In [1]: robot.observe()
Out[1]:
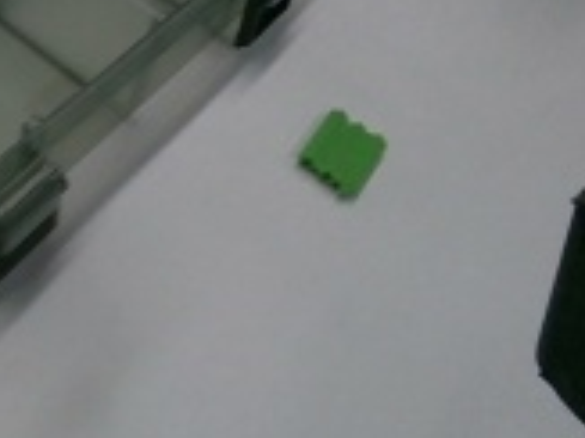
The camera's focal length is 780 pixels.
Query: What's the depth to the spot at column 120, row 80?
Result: About 0.191 m
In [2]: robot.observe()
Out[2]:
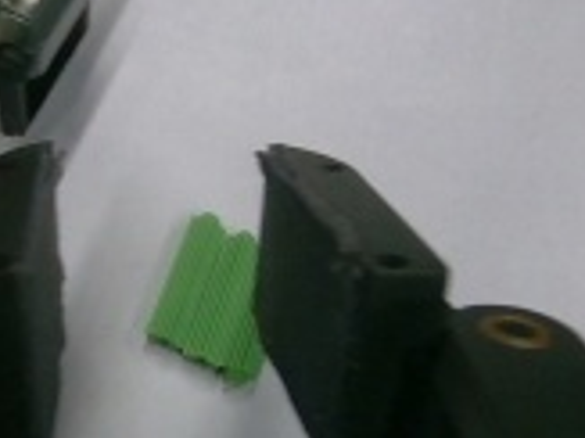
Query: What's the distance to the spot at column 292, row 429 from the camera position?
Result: About 0.136 m
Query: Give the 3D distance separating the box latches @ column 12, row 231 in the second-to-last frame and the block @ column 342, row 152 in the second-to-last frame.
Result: About 0.112 m
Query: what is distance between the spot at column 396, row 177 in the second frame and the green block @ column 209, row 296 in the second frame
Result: About 0.049 m
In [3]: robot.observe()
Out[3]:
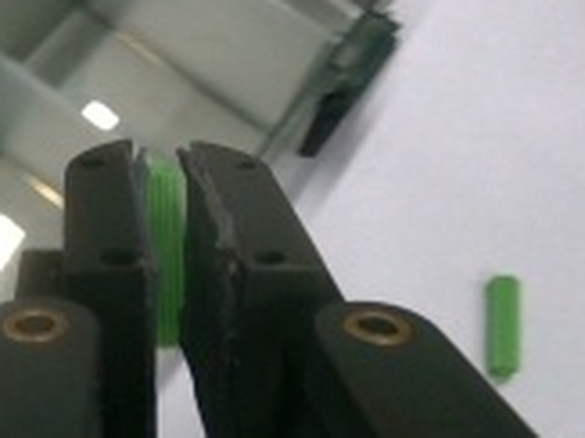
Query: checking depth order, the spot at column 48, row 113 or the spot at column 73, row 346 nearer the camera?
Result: The spot at column 73, row 346
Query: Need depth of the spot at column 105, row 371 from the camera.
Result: About 0.080 m
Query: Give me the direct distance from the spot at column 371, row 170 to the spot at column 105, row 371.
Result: About 0.141 m
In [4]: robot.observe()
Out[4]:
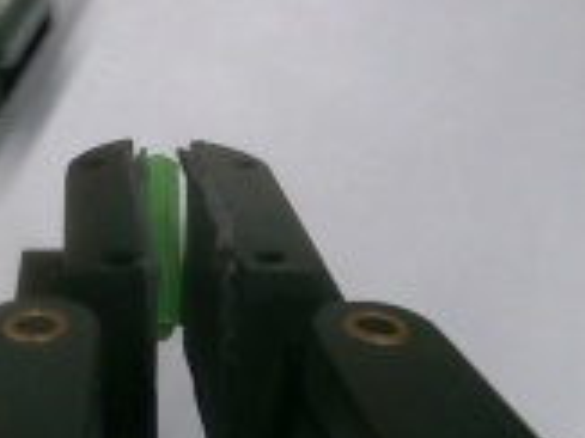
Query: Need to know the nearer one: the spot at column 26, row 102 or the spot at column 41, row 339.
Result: The spot at column 41, row 339
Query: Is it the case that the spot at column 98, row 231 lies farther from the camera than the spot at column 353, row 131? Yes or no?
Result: No
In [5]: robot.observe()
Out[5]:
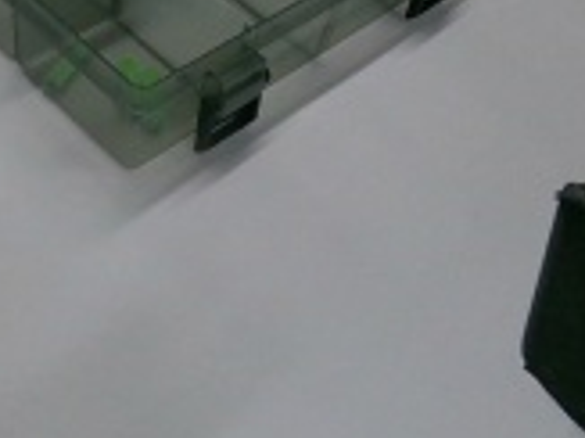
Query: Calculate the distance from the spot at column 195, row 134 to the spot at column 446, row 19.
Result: About 0.137 m
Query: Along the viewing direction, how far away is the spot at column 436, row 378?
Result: About 0.245 m
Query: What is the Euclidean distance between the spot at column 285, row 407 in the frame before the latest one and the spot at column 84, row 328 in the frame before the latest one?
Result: About 0.025 m
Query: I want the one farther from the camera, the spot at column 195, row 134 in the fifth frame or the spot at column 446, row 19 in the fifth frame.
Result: The spot at column 446, row 19 in the fifth frame
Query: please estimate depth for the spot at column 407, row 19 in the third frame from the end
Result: About 0.237 m
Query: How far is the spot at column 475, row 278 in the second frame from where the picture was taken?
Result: About 0.160 m
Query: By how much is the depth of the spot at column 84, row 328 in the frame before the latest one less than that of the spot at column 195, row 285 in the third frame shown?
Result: 0.020 m
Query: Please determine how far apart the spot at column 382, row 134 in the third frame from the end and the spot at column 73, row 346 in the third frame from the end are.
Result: About 0.158 m
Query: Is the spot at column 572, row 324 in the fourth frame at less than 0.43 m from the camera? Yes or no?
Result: Yes
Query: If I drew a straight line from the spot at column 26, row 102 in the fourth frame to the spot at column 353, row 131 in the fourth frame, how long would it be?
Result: About 0.076 m
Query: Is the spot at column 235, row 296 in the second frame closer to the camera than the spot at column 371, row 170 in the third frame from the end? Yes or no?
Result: Yes
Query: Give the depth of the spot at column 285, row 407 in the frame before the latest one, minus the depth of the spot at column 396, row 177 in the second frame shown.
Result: -0.076 m
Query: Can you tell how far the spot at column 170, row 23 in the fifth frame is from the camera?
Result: About 0.282 m
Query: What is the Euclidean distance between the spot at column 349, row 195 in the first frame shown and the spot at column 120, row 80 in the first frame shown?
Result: About 0.085 m
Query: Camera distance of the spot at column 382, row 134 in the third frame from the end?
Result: About 0.219 m
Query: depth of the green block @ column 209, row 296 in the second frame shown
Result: About 0.135 m
